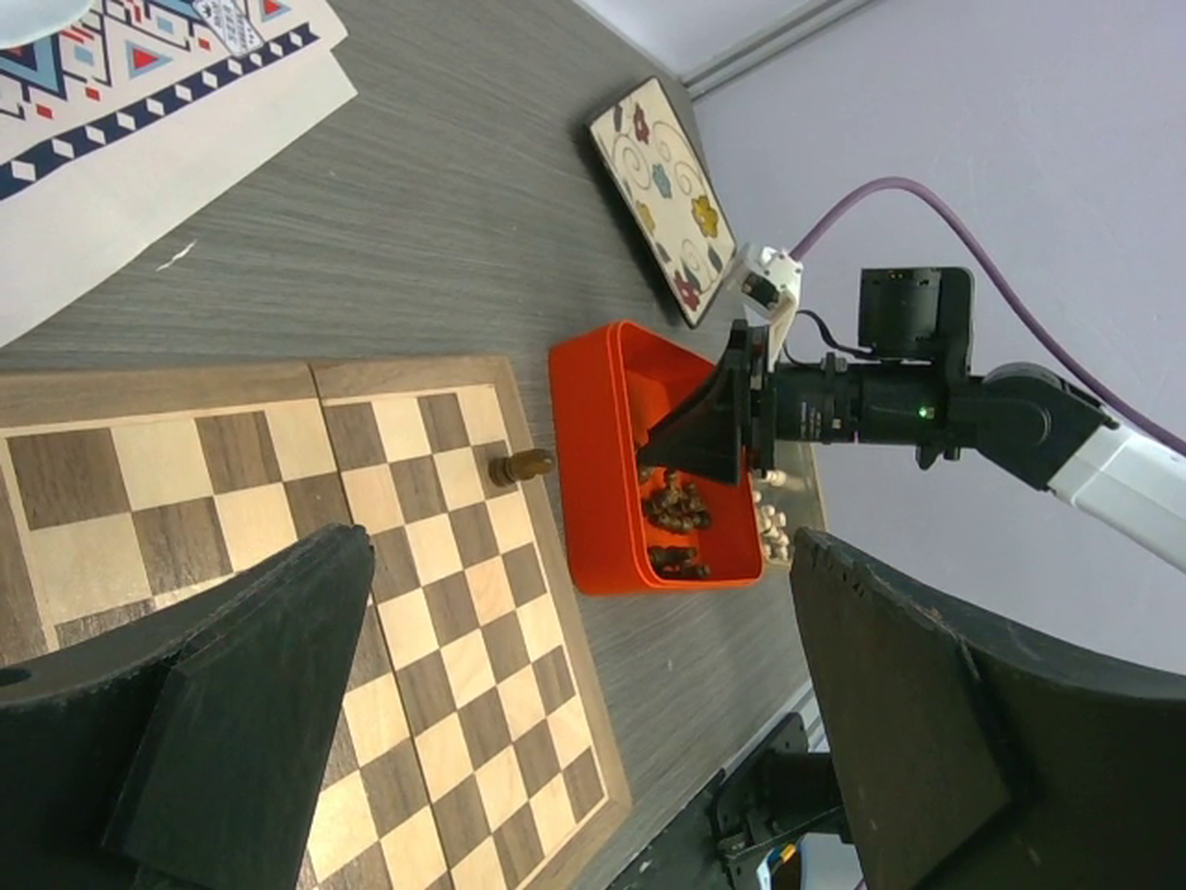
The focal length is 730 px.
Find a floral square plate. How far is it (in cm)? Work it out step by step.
Location: (640, 138)
Edge pixels: (621, 101), (717, 287)
Span in the image = √((717 - 621)² + (287 - 101)²) = 209 px
Real span ≈ 20.5 cm
Depth = focal length · real span / span in the image = 730 · 20.5 / 209 = 71.6 cm
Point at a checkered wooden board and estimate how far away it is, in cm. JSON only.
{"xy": [475, 768], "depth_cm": 34.5}
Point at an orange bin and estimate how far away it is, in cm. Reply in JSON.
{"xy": [619, 375], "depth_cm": 48.2}
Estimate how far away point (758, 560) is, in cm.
59.5
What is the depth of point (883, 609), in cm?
10.3
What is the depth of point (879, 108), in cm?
81.9
